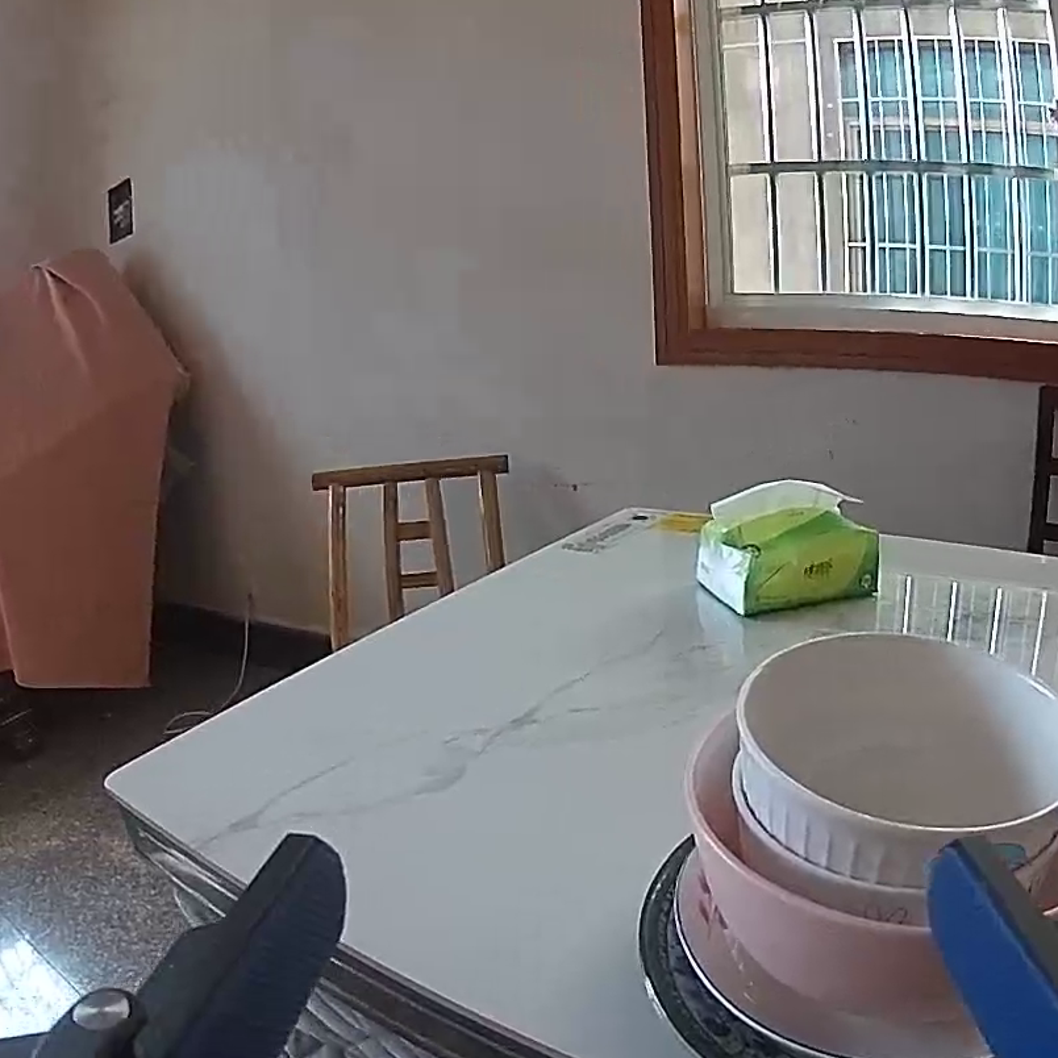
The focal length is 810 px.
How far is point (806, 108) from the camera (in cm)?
137.1
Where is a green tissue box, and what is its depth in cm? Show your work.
Location: (786, 565)
Edges: (695, 560), (873, 529)
Size in the image = sqrt((873 - 695)**2 + (560 - 529)**2) = 181 px
Actual size ~ 15.6 cm
Depth = focal length * actual size / size in the image = 810 * 15.6 / 181 = 69.8 cm
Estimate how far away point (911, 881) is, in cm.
20.2
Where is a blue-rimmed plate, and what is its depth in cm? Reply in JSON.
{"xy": [725, 1032], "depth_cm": 23.5}
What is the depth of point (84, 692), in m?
2.110
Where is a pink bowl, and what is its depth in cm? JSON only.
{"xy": [779, 932], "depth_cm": 21.1}
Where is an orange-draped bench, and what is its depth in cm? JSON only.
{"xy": [16, 479], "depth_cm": 154.6}
